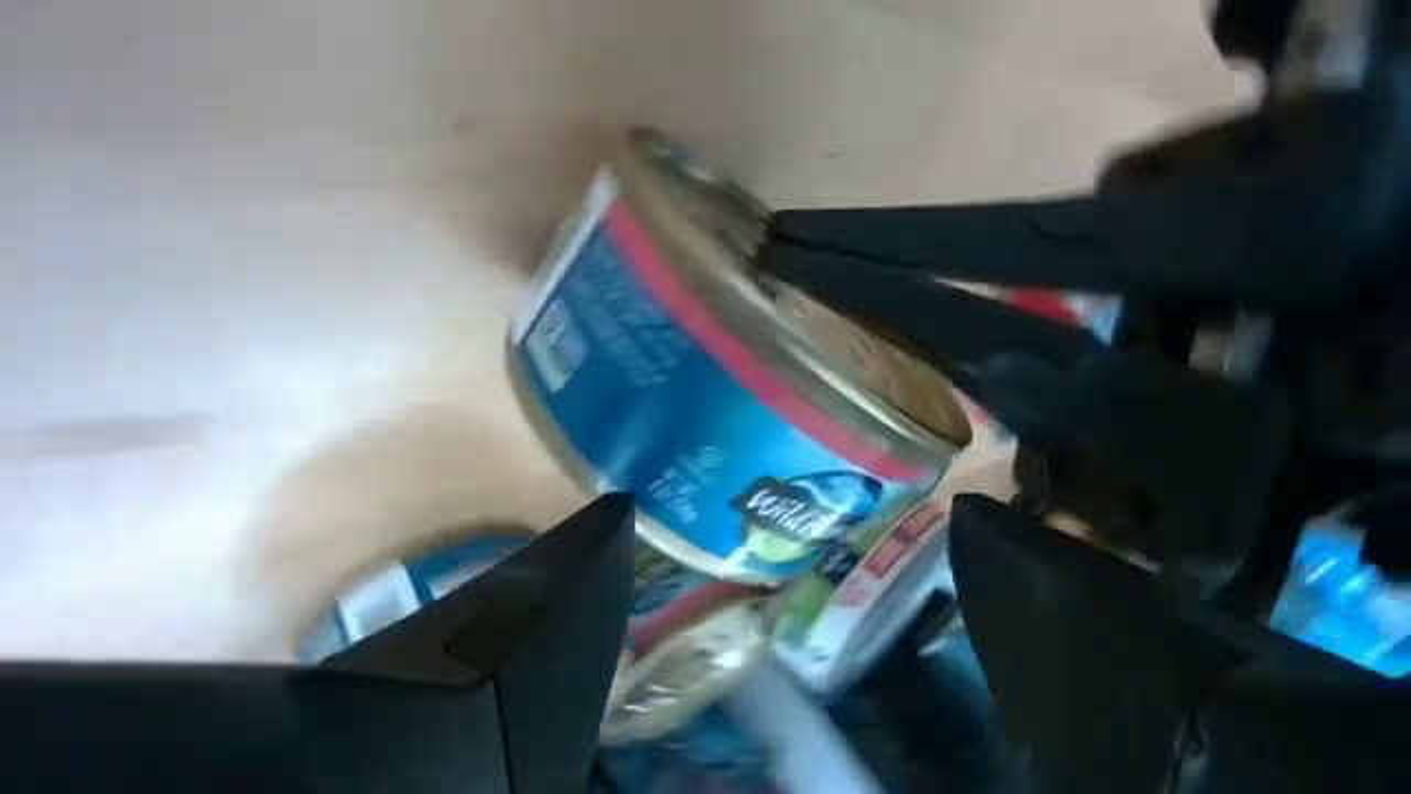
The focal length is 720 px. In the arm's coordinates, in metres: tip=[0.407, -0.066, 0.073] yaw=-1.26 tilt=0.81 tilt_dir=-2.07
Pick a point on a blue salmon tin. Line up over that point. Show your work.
Blue salmon tin: pixel (697, 409)
Going straight down, the gripper lands at: (758, 505)
Error right in the image ≈ -0.002 m
Error up in the image ≈ 0.012 m
Image right, in the arm's axes = (cos(yaw), sin(yaw)) = (cos(-1.26), sin(-1.26)) = (0.306, -0.952)
Image up, in the arm's axes = (-sin(yaw), cos(yaw)) = (0.952, 0.306)
Move = error right × image right + error up × image up = -0.002 × (0.306, -0.952) + 0.012 × (0.952, 0.306) = (0.011, 0.006) m
New position = tip + move = (0.407, -0.066) + (0.011, 0.006) = (0.418, -0.060) m
Distance to move = √(0.011² + 0.006²) = 0.013 m
Lined up before the move (within 0.02 m)? 0.013 < 0.02, so yes
